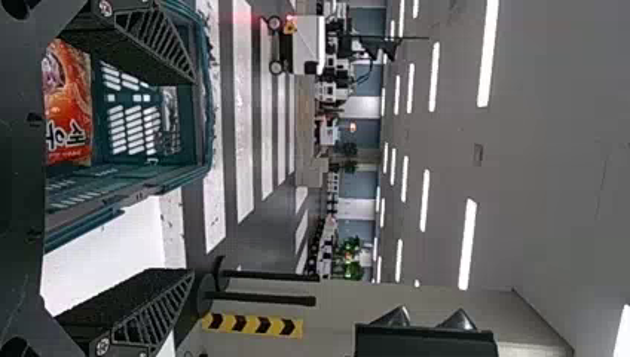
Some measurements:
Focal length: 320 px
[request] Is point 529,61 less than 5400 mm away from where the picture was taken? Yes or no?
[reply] yes
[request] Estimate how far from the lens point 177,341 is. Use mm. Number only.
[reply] 2138
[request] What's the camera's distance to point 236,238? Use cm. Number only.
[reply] 325.3
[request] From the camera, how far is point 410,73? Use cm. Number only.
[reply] 818.2
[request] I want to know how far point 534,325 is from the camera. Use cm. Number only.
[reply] 246.5
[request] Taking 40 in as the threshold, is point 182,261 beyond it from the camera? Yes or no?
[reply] yes
